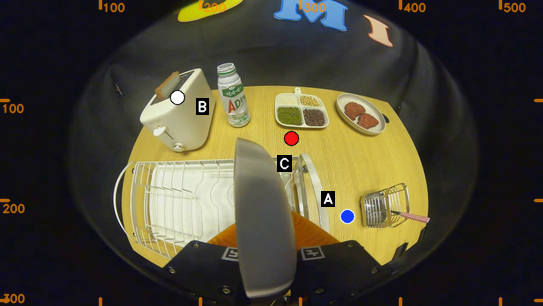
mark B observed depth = 194 mm
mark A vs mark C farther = Mark C
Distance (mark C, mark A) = 256 mm
